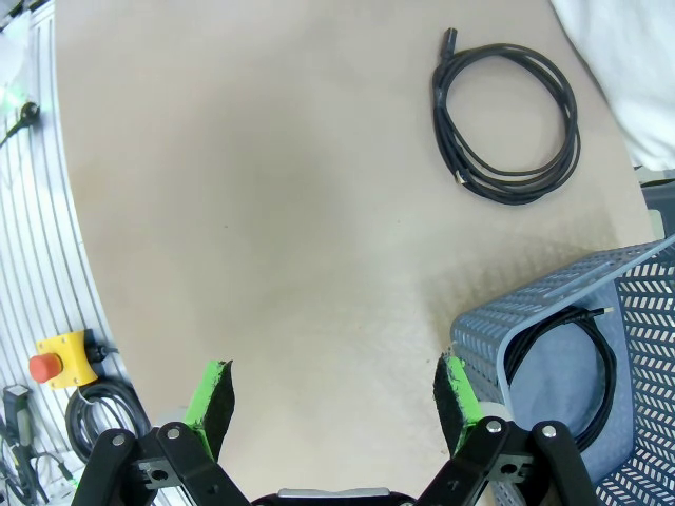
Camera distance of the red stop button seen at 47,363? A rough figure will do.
38 cm
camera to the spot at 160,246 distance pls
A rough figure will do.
33 cm
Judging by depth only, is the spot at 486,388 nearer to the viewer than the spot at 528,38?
yes
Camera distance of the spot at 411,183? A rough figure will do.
34 cm
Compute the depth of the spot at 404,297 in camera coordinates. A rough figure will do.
34 cm
